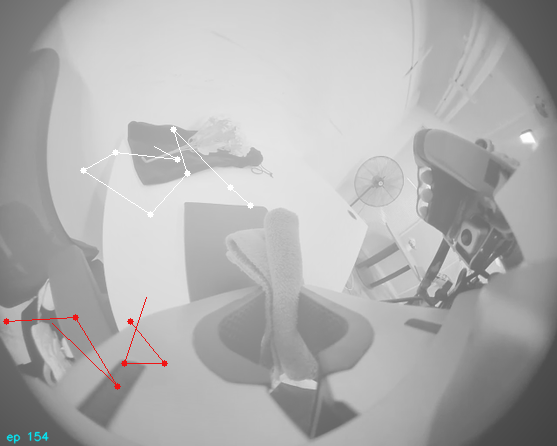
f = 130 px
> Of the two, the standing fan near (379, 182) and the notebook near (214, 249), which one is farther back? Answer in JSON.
{"value": "standing fan"}
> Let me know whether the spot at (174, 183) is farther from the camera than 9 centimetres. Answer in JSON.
{"value": true}
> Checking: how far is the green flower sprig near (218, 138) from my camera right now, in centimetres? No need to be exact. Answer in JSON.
{"value_cm": 28}
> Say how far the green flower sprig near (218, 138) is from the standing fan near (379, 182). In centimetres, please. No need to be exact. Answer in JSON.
{"value_cm": 217}
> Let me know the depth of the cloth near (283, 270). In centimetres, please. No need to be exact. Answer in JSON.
{"value_cm": 9}
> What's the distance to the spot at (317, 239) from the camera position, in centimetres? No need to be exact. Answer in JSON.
{"value_cm": 32}
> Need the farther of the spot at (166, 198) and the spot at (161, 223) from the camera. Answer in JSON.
{"value": "spot at (166, 198)"}
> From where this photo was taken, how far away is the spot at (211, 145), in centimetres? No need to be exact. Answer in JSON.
{"value_cm": 27}
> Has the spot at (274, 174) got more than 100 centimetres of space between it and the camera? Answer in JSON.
{"value": false}
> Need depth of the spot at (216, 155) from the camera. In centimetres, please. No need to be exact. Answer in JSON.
{"value_cm": 28}
